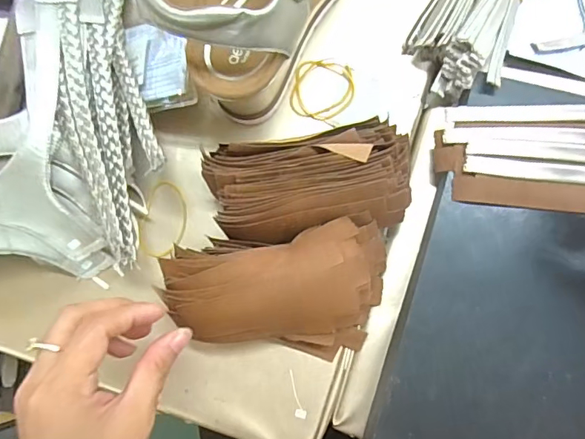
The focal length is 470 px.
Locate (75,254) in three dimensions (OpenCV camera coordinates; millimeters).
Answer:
(-154, 26, 349)

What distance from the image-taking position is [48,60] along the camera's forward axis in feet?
1.087

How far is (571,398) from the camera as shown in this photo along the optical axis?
0.295 meters

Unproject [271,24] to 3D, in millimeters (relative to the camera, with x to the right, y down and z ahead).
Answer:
(-11, -113, 286)

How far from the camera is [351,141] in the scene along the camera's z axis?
316mm

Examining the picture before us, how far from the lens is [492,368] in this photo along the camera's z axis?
0.304 meters

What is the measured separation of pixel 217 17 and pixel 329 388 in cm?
24.9

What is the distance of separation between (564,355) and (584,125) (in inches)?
6.18

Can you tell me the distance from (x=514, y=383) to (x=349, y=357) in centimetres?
11.2

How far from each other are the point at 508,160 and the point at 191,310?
0.759 ft

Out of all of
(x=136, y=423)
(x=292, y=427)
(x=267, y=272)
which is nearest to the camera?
(x=136, y=423)

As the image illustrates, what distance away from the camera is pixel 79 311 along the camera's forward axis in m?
0.265

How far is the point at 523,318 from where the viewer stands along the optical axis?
12.07 inches

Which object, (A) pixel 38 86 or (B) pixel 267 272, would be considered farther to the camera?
(A) pixel 38 86

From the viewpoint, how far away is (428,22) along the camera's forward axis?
351 millimetres

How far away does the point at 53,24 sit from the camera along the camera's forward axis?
33.5 centimetres

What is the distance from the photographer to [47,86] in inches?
12.94

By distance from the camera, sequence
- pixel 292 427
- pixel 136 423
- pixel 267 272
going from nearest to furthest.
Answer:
pixel 136 423
pixel 267 272
pixel 292 427

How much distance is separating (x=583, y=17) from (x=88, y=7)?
1.184 ft

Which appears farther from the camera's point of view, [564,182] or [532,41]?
[532,41]

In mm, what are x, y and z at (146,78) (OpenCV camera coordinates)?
(-101, -97, 345)

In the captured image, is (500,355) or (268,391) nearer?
(500,355)

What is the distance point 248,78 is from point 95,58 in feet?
0.387
